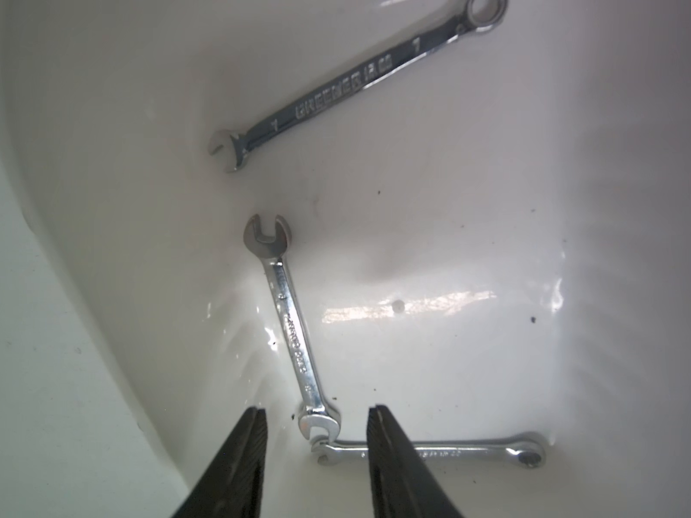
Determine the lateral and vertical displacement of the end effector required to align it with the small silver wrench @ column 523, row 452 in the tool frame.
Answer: right 0.105 m, then down 0.065 m
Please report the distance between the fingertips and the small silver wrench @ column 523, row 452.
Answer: around 0.127 m
